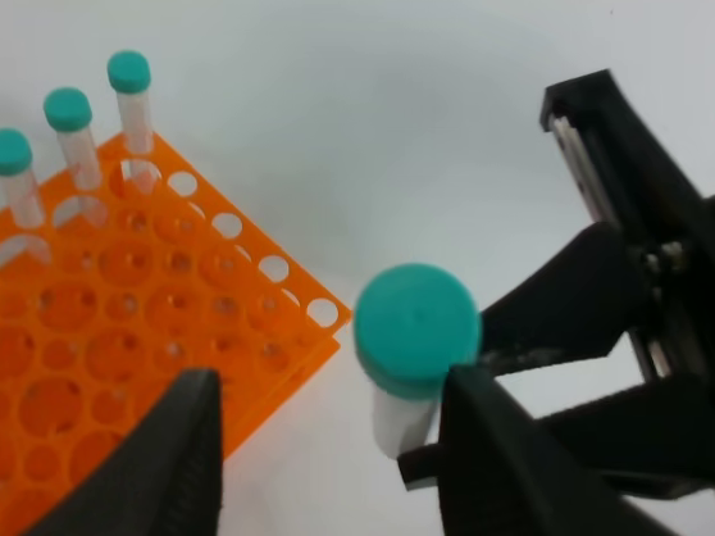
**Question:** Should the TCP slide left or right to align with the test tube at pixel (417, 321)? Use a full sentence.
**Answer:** Relative to the end effector, the test tube at pixel (417, 321) falls on the right.

